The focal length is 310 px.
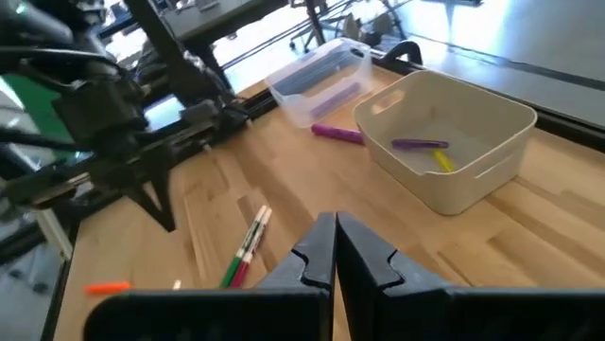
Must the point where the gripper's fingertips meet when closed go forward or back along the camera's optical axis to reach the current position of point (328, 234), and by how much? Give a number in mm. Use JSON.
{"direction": "back", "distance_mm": 25}

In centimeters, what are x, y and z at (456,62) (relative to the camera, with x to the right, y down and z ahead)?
(108.1, -79.3, 223.8)

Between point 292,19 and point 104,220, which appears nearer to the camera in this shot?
point 104,220

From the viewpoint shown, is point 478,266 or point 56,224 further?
point 56,224

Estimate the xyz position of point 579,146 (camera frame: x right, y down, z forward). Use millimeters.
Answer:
(330, -29, 372)

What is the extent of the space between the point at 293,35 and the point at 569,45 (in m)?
2.540

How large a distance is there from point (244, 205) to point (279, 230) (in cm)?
9.5

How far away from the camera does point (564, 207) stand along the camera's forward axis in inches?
12.79

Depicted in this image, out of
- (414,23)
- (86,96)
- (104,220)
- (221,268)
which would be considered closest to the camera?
(86,96)

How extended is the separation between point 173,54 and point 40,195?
38.3cm

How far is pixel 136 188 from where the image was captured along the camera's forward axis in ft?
0.914

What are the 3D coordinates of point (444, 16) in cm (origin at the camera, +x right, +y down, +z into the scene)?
(125.0, -140.9, 279.8)

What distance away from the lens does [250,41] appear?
3553 mm

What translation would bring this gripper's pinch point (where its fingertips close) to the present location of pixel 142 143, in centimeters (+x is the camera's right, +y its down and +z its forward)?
(-16.3, -4.3, 17.2)

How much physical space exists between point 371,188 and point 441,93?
0.570 feet

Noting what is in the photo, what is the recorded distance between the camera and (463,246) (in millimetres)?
332

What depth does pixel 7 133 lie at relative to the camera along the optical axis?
0.516 meters

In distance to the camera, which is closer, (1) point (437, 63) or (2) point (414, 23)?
(1) point (437, 63)

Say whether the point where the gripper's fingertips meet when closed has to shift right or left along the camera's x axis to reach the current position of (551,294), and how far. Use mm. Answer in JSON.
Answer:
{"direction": "right", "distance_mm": 18}

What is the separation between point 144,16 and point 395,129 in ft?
1.487

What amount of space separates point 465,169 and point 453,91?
0.167 metres

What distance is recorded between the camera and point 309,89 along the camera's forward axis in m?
0.708

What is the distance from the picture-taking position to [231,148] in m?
0.649

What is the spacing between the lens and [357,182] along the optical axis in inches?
17.95

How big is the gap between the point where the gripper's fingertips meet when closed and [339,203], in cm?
33.2

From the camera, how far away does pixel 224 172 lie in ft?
1.935

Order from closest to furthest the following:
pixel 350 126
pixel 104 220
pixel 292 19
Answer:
pixel 350 126 → pixel 104 220 → pixel 292 19
